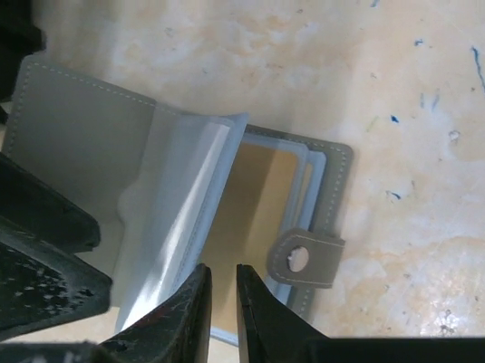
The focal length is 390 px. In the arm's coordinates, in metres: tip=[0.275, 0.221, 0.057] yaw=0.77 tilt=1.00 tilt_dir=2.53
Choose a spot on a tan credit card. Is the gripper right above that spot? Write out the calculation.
Tan credit card: at (258, 198)
Going straight down, the gripper lands at: (250, 270)
Gap right in the picture ≈ 0.007 m
Gap up in the picture ≈ 0.033 m
Picture right, in the arm's axes = (cos(yaw), sin(yaw)) = (cos(0.77), sin(0.77)) = (0.718, 0.696)
Picture up, in the arm's axes = (-sin(yaw), cos(yaw)) = (-0.696, 0.718)
Move = gap right × picture right + gap up × picture up = 0.007 × (0.718, 0.696) + 0.033 × (-0.696, 0.718) = (-0.018, 0.029) m
Goal = tip + move = (0.275, 0.221) + (-0.018, 0.029) = (0.257, 0.250) m
Distance to move = √((-0.018)² + 0.029²) = 0.034 m
Lined up (within 0.02 m)? 0.034 ≥ 0.02, so no
